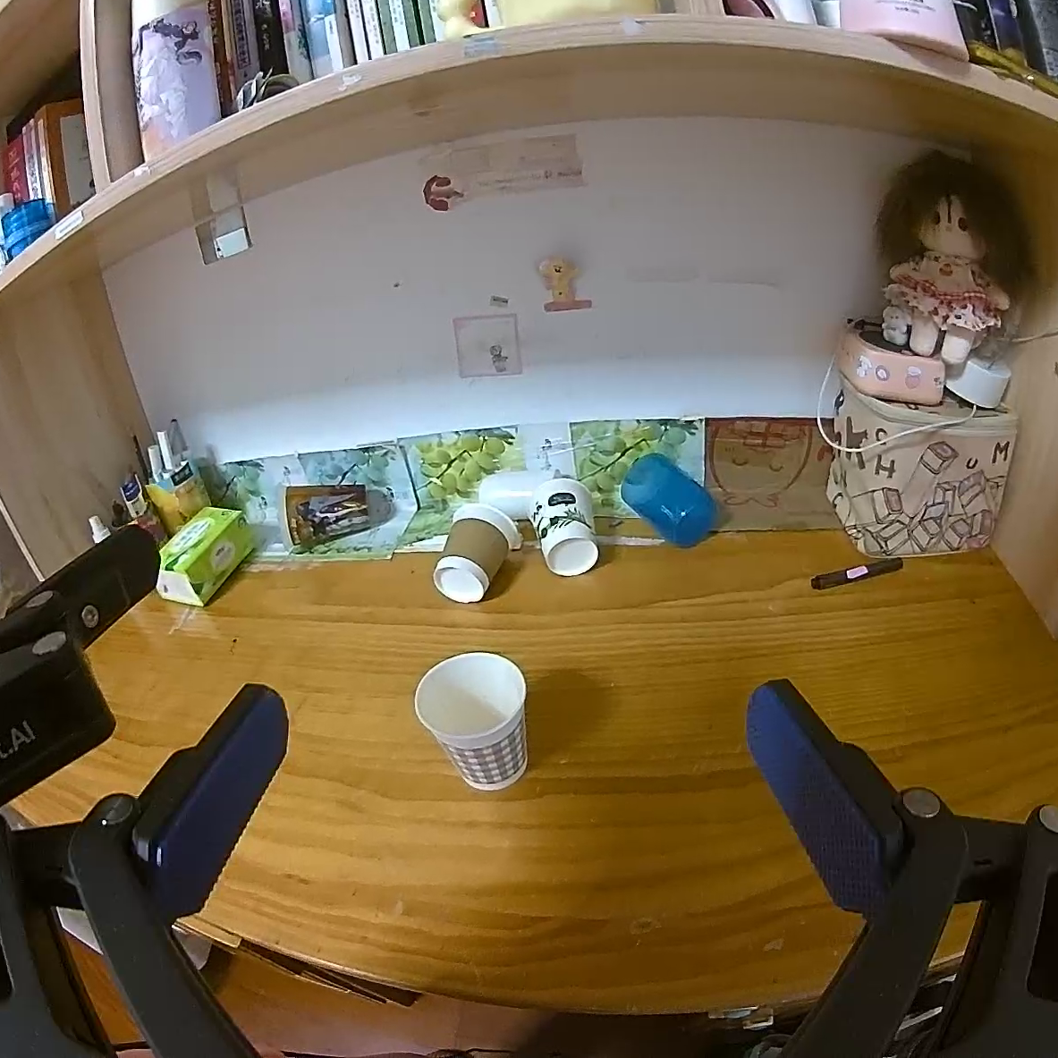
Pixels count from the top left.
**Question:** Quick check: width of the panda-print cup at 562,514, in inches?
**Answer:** 2.3 inches

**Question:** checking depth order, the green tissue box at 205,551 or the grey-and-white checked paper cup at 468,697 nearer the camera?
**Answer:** the grey-and-white checked paper cup

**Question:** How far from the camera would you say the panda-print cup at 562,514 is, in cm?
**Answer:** 54.6 centimetres

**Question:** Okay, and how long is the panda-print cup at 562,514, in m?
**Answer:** 0.103 metres

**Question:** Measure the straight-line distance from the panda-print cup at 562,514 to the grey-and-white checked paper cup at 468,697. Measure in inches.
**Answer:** 9.4 inches

